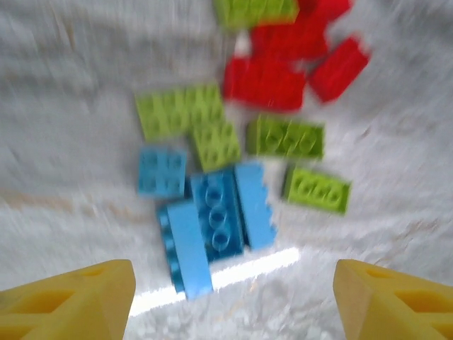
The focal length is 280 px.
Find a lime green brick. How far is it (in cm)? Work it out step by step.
Pixel: (170, 112)
Endpoints: (139, 118), (222, 104)
Size in pixels = sqrt((222 - 139)**2 + (118 - 104)**2) = 84 px
Actual size ~ 6.4 cm
Distance = focal length * actual size / size in pixels = 280 * 6.4 / 84 = 21.3 cm
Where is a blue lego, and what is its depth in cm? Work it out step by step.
Pixel: (257, 212)
Endpoints: (248, 163), (262, 247)
Size in pixels = sqrt((262 - 248)**2 + (247 - 163)**2) = 85 px
Actual size ~ 6.2 cm
Distance = focal length * actual size / size in pixels = 280 * 6.2 / 85 = 20.4 cm
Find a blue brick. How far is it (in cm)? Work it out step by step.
Pixel: (178, 217)
Endpoints: (175, 203), (195, 296)
Size in pixels = sqrt((195 - 175)**2 + (296 - 203)**2) = 95 px
Actual size ~ 6.4 cm
Distance = focal length * actual size / size in pixels = 280 * 6.4 / 95 = 18.9 cm
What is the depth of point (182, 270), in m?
0.181
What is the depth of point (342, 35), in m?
0.277
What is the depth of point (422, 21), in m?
0.320
